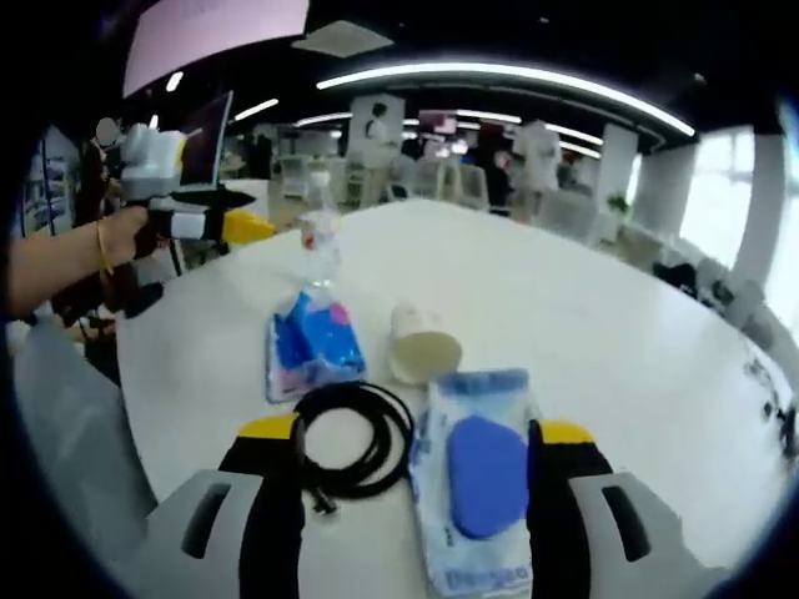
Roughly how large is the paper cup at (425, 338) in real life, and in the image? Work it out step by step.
Actual size ≈ 7.2 cm
Edge pixels: (422, 383), (428, 312)
Size in the image = sqrt((428 - 422)^2 + (383 - 312)^2) = 71 px
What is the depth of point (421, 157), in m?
2.954
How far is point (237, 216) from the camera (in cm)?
18.3
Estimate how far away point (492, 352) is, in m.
0.318
